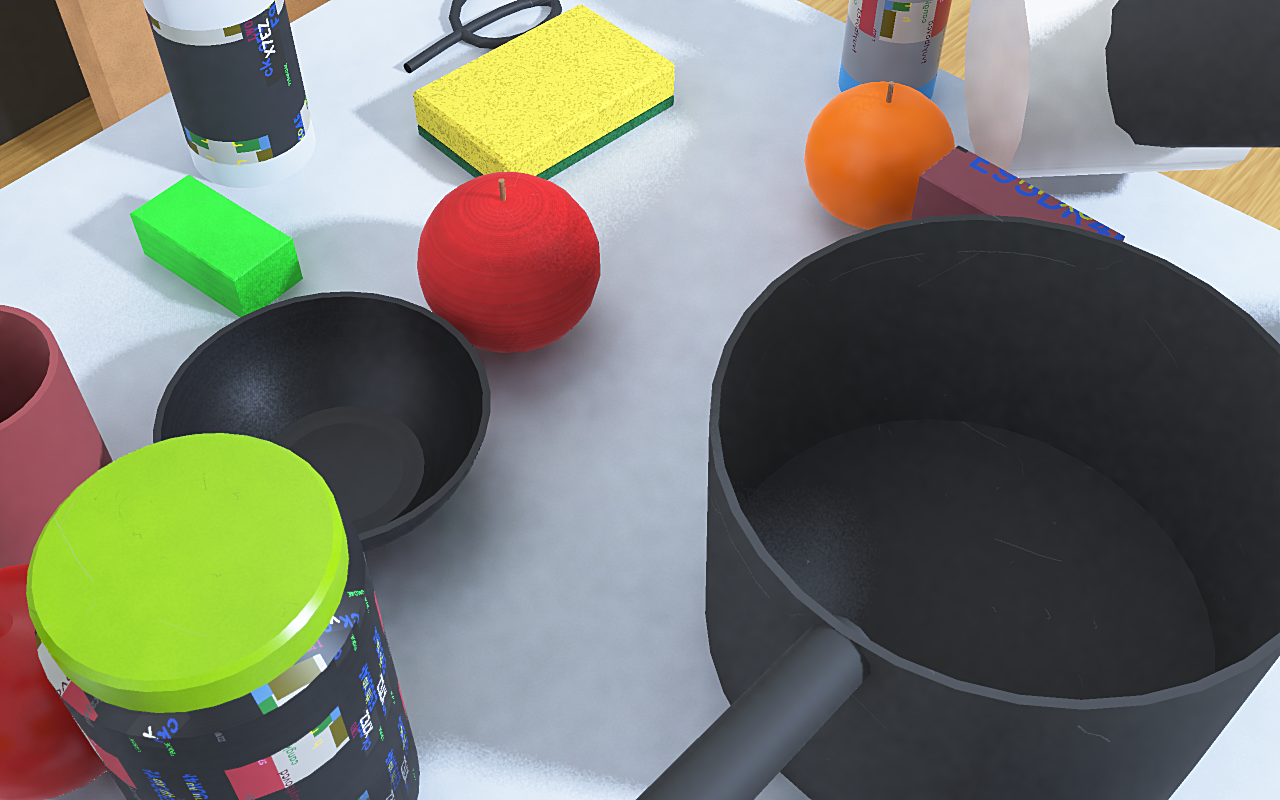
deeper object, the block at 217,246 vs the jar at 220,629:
the block
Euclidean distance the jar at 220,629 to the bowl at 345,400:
9.8 inches
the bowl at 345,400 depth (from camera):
23.5 inches
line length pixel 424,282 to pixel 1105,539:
11.7 inches
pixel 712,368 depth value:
24.3 inches
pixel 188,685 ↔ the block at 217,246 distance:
12.7 inches
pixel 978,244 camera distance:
20.5 inches
